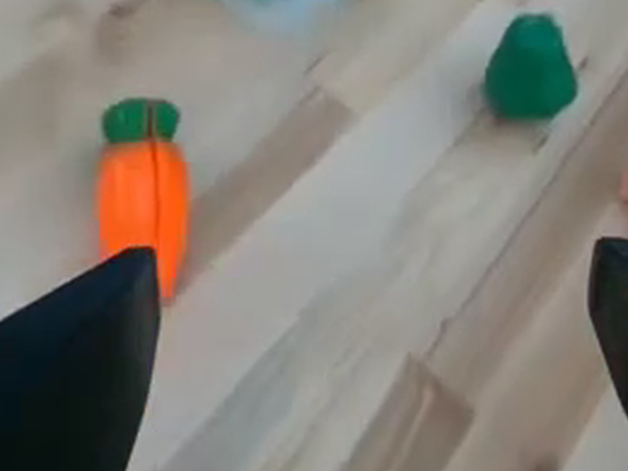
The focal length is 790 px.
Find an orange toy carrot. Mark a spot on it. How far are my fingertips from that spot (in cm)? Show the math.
Where the fingertips would meet: pixel (371, 278), depth: about 11.0 cm
Orange toy carrot: pixel (143, 177), depth: about 31.9 cm
Ahead = object depth - fingertip depth = 31.9 - 11.0 = 20.9 cm
Right of the fingertips: about -7.3 cm
Down from the fingertips: about -0.4 cm
Distance = sqrt(ahead^2 + right^2 + down^2) = sqrt(20.9^2 + (-7.3)^2 + (-0.4)^2) = 22.1 cm
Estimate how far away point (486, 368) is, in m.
0.361
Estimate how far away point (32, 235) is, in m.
0.331
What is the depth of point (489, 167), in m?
0.423
